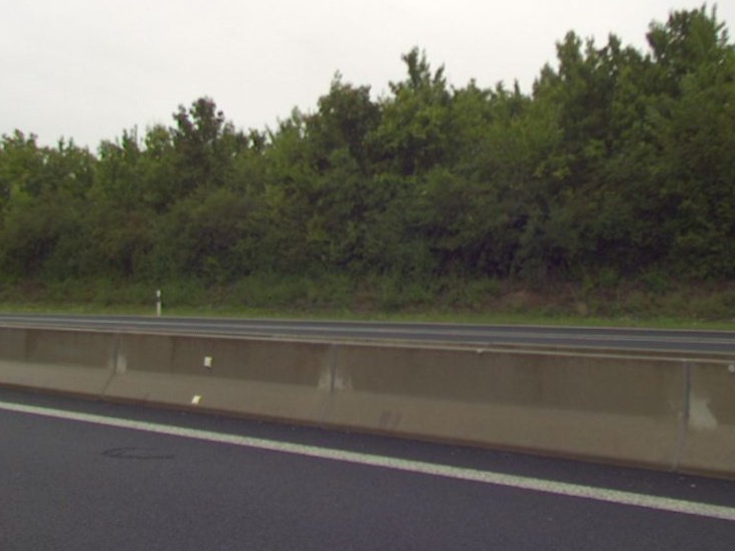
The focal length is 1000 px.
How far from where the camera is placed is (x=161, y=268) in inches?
1915

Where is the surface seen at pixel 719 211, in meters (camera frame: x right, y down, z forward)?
(11.66, -2.07, 33.77)

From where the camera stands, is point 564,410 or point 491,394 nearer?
point 564,410

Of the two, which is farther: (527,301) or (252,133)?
(252,133)

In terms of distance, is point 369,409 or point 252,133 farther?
point 252,133

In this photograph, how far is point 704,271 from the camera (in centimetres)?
3377

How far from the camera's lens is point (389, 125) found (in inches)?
1729

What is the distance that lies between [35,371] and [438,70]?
35457mm

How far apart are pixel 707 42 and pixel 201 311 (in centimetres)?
2320

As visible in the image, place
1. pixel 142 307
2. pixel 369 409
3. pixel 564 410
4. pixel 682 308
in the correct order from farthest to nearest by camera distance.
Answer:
pixel 142 307 → pixel 682 308 → pixel 369 409 → pixel 564 410

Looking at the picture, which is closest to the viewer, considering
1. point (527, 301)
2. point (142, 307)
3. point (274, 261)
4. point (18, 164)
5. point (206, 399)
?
point (206, 399)

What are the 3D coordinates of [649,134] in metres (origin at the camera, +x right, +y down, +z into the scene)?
(9.44, -4.61, 34.01)

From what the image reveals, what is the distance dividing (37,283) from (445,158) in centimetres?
2449

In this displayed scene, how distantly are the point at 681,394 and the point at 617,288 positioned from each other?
28.8 metres

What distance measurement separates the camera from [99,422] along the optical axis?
1025 centimetres

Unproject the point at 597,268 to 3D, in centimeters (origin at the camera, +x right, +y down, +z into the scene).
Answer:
(823, -23, 3636)

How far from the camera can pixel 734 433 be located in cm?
722

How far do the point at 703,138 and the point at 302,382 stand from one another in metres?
26.7

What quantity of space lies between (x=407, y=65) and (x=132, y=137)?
2020 centimetres

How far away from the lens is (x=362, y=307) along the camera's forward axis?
39871 millimetres

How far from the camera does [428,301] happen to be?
38.3 meters

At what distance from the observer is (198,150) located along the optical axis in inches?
2041

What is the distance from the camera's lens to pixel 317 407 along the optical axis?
31.8ft
